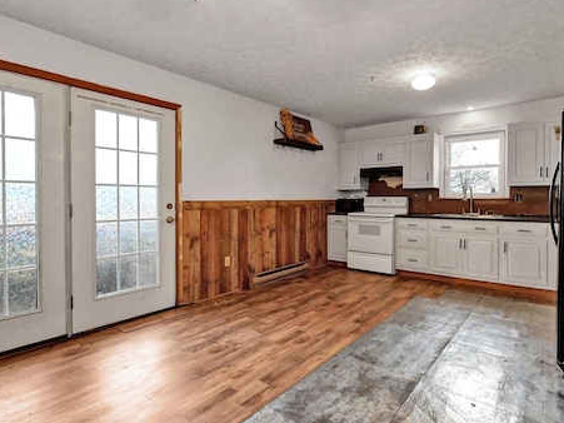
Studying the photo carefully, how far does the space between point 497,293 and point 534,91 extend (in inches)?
96.4

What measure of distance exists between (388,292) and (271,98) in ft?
9.26

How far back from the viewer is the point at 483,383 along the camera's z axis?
1897 mm

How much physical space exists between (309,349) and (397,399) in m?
0.77

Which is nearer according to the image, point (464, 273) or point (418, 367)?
point (418, 367)

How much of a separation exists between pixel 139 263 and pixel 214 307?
0.86 meters

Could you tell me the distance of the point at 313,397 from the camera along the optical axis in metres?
1.83

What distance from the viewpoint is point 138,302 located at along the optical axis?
318 cm

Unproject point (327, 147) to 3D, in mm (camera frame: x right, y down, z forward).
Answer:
(794, -1109, 5485)

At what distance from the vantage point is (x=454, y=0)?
197 cm

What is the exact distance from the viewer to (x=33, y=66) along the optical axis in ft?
8.37

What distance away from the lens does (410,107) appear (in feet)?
14.3

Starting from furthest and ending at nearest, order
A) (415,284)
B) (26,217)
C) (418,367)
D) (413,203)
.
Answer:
1. (413,203)
2. (415,284)
3. (26,217)
4. (418,367)

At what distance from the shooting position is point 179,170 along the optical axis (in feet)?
11.3

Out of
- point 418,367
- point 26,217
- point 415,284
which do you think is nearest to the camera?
point 418,367

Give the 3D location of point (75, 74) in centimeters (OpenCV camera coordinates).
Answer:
(-167, -112, 276)

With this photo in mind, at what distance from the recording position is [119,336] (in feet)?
9.19

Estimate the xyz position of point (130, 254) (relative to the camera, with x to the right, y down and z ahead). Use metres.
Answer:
(-1.40, 0.40, 3.15)

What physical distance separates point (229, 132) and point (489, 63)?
281 cm

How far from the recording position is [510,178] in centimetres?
400

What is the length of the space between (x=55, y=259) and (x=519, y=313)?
165 inches

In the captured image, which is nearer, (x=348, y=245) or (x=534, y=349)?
(x=534, y=349)

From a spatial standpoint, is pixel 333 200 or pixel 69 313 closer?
pixel 69 313
